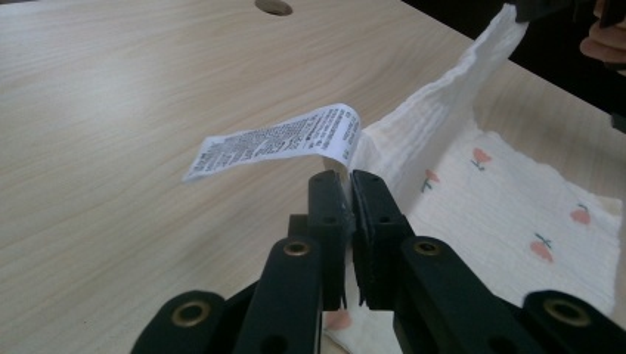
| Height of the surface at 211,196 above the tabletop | 0.0 cm |
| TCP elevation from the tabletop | 8.9 cm |
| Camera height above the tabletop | 17.5 cm |
